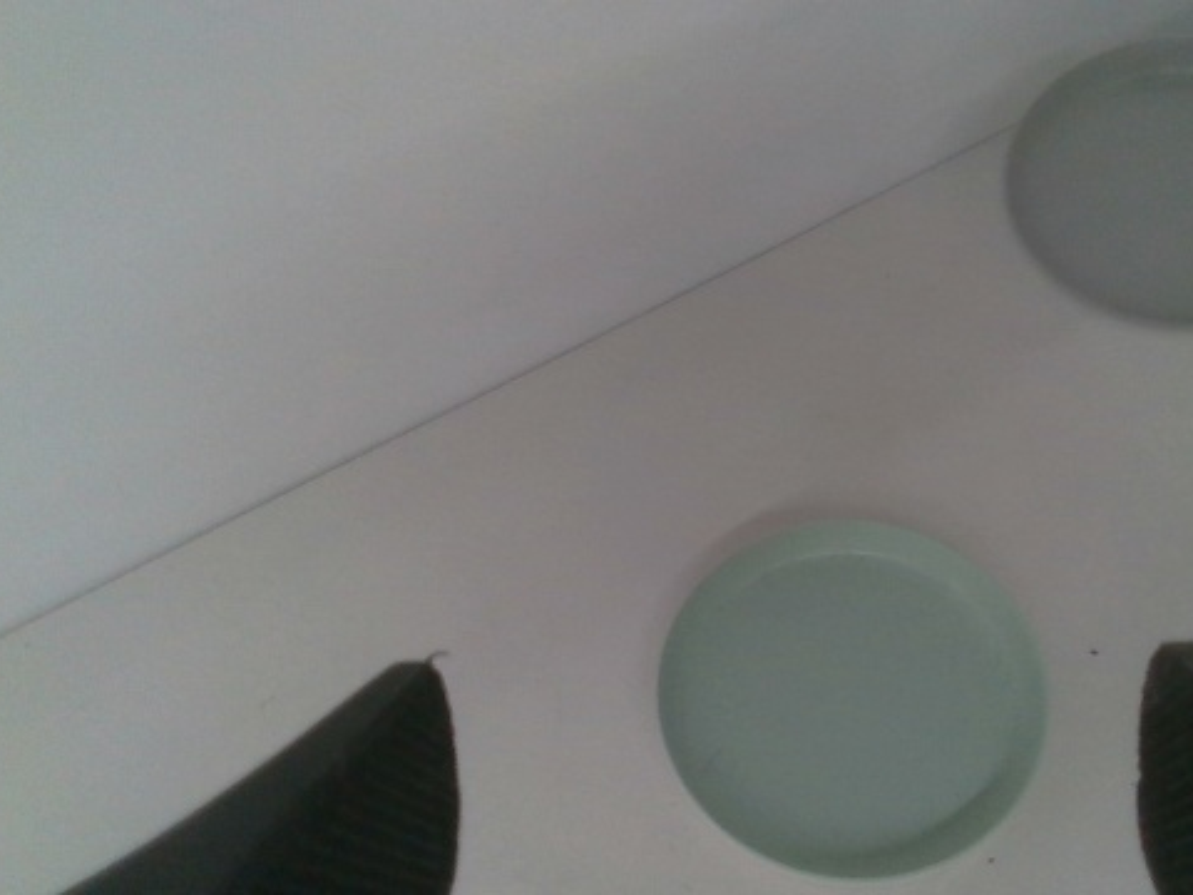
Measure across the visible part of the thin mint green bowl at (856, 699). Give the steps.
True span: about 19.0 cm
Edges: (659, 699), (1045, 699)
Apparent span = 1045 - 659 = 386 px
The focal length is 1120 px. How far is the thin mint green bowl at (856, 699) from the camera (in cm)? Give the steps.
Depth = focal length * true span / apparent span = 1120 * 19.0 / 386 = 55.1 cm
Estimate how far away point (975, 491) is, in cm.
65.3
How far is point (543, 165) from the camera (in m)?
0.623
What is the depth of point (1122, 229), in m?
0.581
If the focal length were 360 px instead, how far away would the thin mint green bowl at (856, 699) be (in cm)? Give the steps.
Depth = focal length * true span / apparent span = 360 * 19.0 / 386 = 17.7 cm
